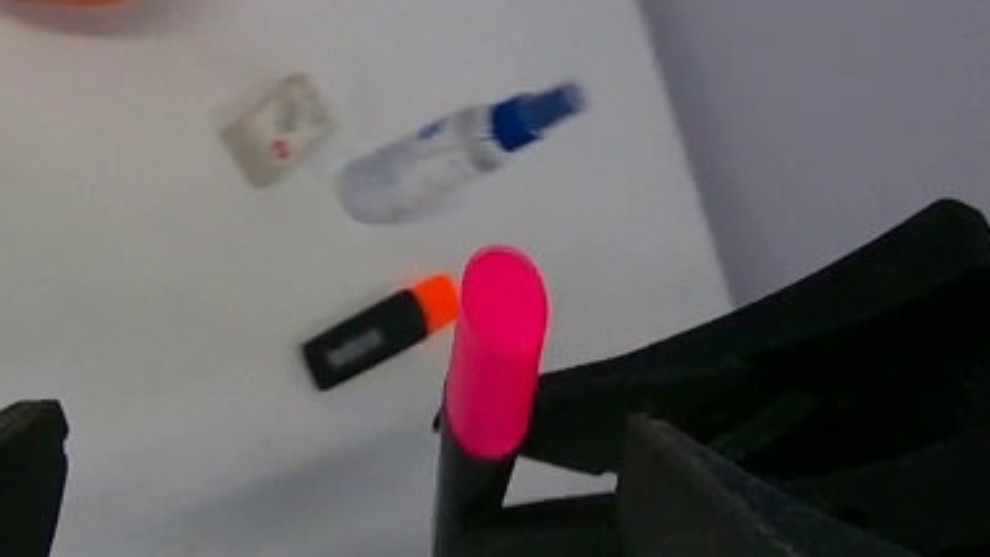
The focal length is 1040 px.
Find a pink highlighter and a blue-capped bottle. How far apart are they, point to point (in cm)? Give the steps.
Pink highlighter: pixel (500, 319), depth ≈ 19.0 cm
Blue-capped bottle: pixel (389, 187), depth ≈ 48.6 cm
Offset in the image plane ≈ 6.3 cm
Depth offset = 48.6 − 19.0 = 29.6 cm
Distance = √(offset in the image plane² + depth offset²) = √(6.3² + 29.6²) = 30.3 cm
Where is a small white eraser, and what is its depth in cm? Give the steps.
Location: (284, 122)
Edge pixels: (259, 97), (298, 160)
Size in the image = √((298 − 259)² + (160 − 97)²) = 74 px
True size ≈ 3.2 cm
Distance = focal length × true size / size in the image = 1040 × 3.2 / 74 = 45.0 cm
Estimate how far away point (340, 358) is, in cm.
45.9
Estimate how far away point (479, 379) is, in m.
0.192
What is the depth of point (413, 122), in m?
0.561
